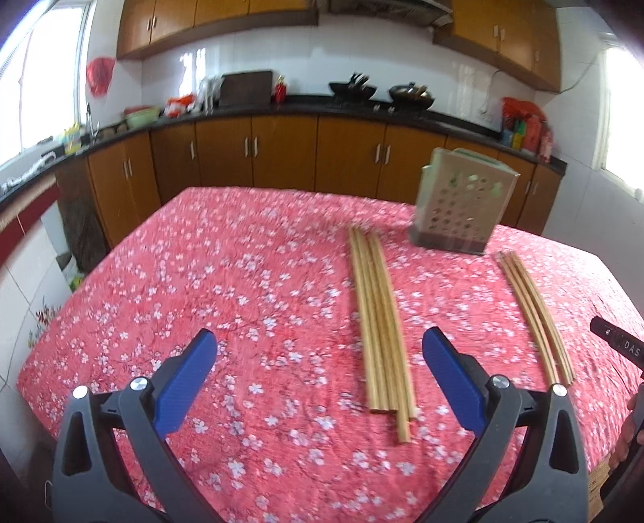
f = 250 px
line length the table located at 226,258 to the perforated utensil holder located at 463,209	325 mm
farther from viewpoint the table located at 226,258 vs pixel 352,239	pixel 352,239
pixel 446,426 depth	143 mm
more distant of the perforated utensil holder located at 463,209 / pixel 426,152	pixel 426,152
